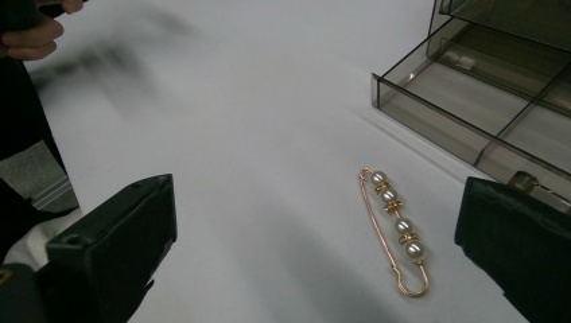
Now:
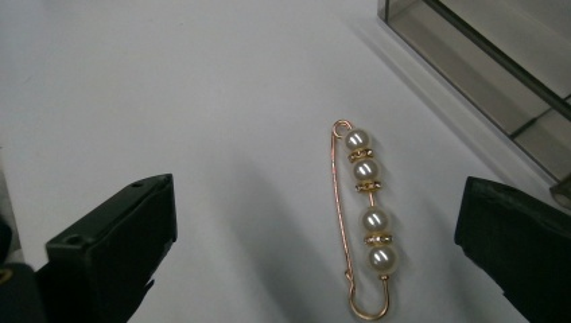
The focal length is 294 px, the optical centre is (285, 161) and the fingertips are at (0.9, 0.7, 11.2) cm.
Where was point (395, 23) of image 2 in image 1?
[384, 108]
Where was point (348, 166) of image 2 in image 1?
[375, 197]
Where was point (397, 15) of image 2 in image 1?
[385, 103]
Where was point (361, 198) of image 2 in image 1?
[390, 216]
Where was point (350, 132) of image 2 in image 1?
[373, 174]
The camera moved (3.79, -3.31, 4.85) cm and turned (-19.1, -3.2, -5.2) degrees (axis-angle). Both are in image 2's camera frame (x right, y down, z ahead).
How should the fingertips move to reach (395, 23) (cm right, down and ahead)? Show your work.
In image 1: (384, 108)
Lens distortion: small
Corrected for the turn = (384, 108) rotated by (19.1, 3.2, 5.2) degrees = (426, 5)
Shift in x = 426 − 395 = 31 px
Pixels from centre = 426 − 285 = 141 px
Depth = (focal length × move right − pixels from centre × move ahead) / shift = (294 × 3.79 − 141 × 4.85) / 31 = (1114.26 − 683.85) / 31 = 430.41 / 31 = 13.9 cm
Right of the camera = (x − centre x) × depth / focal length = (395 − 285) × 13.9 / 294 = 5.2 cm
Down from the camera = (y − centre y) × depth / focal length = (23 − 161) × 13.9 / 294 = -6.5 cm
From the fingertips = (right, down, depth) − fingertips = (5.2, -6.5, 13.9) − (0.9, 0.7, 11.2) = (4.3, -7.2, 2.7) cm
Between the fingers? no
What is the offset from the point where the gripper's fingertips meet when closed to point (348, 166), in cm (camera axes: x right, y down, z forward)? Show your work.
In image 1: (375, 197)
Lens distortion: small
Corrected for the turn = (375, 197) rotated by (19.1, 3.2, 5.2) degrees = (395, 107)
Shift in y = 107 − 166 = -59 px
Pixels from centre = 107 − 161 = -54 px
Depth = (focal length × move down − pixels from centre × move ahead) / shift = (294 × (-3.31) − (-54) × 4.85) / (-59) = (-973.14 − (-261.9)) / (-59) = -711.24 / (-59) = 12.1 cm
Right of the camera = (x − centre x) × depth / focal length = (348 − 285) × 12.1 / 294 = 2.6 cm
Down from the camera = (y − centre y) × depth / focal length = (166 − 161) × 12.1 / 294 = 0.2 cm
From the fingertips = (right, down, depth) − fingertips = (2.6, 0.2, 12.1) − (0.9, 0.7, 11.2) = (1.7, -0.5, 0.9) cm
Between the fingers? maybe
